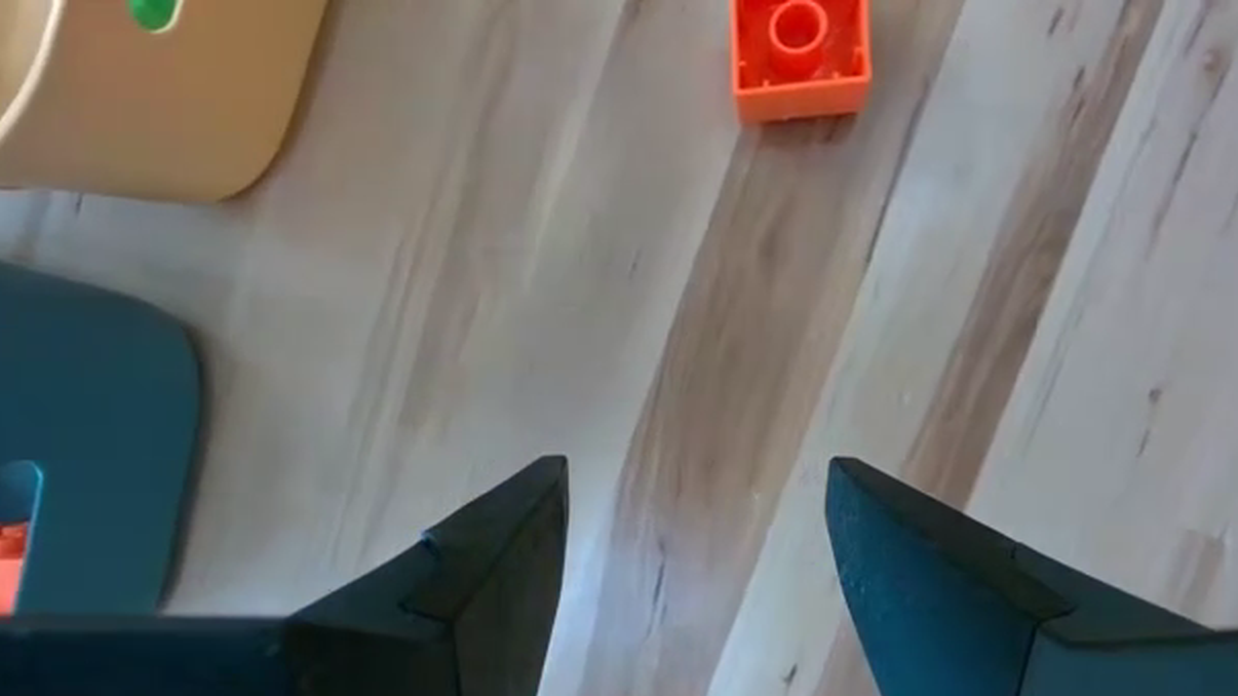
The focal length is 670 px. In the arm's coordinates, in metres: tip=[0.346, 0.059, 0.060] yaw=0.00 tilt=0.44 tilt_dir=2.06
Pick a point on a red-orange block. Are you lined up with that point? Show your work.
Red-orange block: pixel (799, 44)
Spot straight below the gripper: (745, 455)
Error right in the picture ≈ 0.016 m
Error up in the picture ≈ 0.103 m
Picture right, in the arm's axes = (cos(yaw), sin(yaw)) = (cos(0.00), sin(0.00)) = (1.000, 0.000)
Picture up, in the arm's axes = (-sin(yaw), cos(yaw)) = (0.000, 1.000)
Move = error right × picture right + error up × picture up = 0.016 × (1.000, 0.000) + 0.103 × (0.000, 1.000) = (0.016, 0.103) m
New position = tip + move = (0.346, 0.059) + (0.016, 0.103) = (0.362, 0.162) m
Length of the move = √(0.016² + 0.103²) = 0.104 m
Lined up (within 0.02 m)? 0.104 ≥ 0.02, so no
